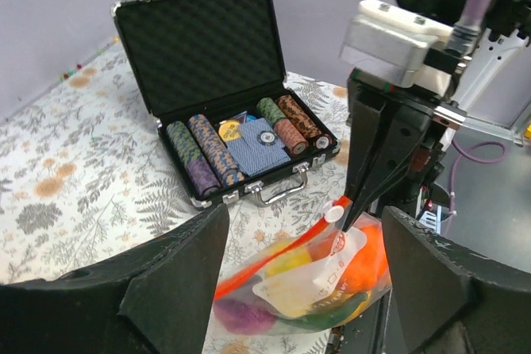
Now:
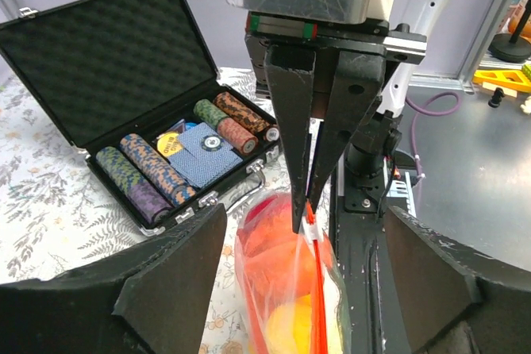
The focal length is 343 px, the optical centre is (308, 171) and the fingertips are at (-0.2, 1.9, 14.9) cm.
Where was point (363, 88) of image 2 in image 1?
[410, 133]
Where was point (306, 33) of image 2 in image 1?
[385, 88]
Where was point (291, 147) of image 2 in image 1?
[354, 161]
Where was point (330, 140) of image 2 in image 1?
[381, 164]
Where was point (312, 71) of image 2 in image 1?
[380, 111]
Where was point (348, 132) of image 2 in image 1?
[395, 163]
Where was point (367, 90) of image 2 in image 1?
[413, 135]
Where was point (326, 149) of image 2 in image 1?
[377, 170]
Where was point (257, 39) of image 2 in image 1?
[354, 83]
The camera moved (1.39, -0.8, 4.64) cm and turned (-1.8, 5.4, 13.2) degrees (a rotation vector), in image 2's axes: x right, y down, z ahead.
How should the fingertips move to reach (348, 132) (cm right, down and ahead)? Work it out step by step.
Match in image 1: (395, 163)
Lens distortion: small
With the camera's turn undone = (395, 163) rotated by (1.8, -5.4, -13.2) degrees = (356, 137)
Parallax in x = 356 − 348 = 8 px, too small to triangulate
Depth ≈ 17.4 cm
Right of the camera = (x − centre x) × depth ÷ focal length = (348 − 308) × 17.4 ÷ 343 = 2.0 cm
Down from the camera = (y − centre y) × depth ÷ focal length = (132 − 171) × 17.4 ÷ 343 = -2.0 cm
From the fingertips = (right, down, depth) − fingertips = (2.0, -2.0, 17.4) − (-0.2, 1.9, 14.9) = (2.2, -3.9, 2.5) cm
Between the fingers? no
